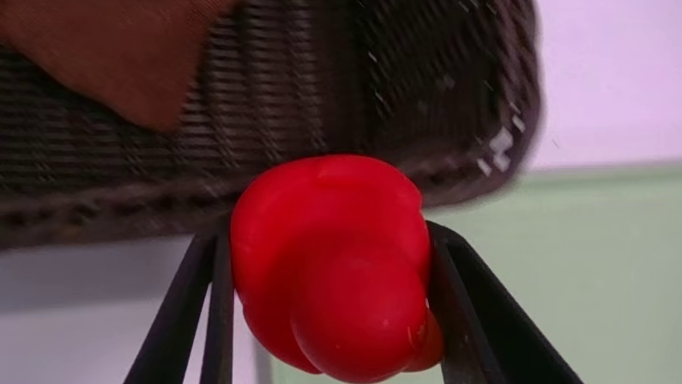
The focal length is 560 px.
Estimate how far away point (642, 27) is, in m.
0.30
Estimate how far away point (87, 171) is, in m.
0.26
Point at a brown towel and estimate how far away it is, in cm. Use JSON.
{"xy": [105, 8], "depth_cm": 22.2}
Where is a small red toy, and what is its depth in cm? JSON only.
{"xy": [330, 248], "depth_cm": 11.0}
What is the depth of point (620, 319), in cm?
26.7
